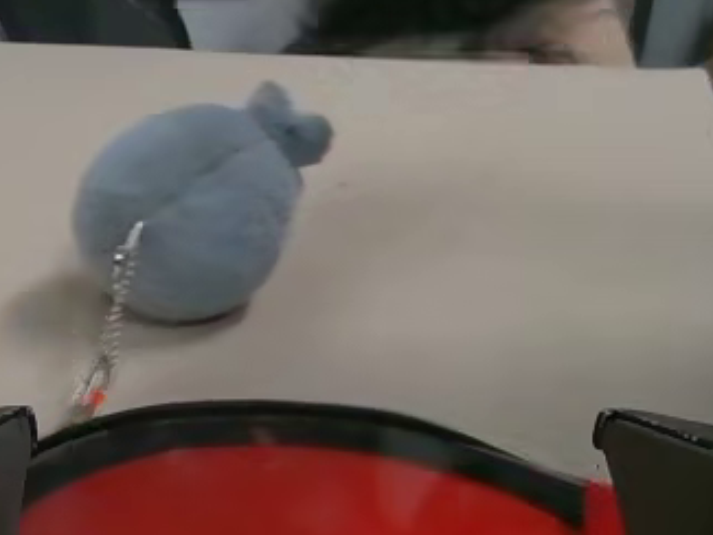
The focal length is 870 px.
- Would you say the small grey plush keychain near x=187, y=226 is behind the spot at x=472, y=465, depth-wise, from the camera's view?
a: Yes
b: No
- a: Yes
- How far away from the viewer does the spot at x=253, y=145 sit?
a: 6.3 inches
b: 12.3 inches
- b: 12.3 inches
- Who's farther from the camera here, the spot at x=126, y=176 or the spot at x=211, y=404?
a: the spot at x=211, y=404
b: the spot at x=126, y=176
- b: the spot at x=126, y=176
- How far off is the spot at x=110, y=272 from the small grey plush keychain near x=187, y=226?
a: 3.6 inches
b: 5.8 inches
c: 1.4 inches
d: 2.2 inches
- c: 1.4 inches
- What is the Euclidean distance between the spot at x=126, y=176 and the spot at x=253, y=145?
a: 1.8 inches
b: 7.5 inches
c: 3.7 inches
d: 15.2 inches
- a: 1.8 inches
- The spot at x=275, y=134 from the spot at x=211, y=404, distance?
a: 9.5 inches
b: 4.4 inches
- b: 4.4 inches
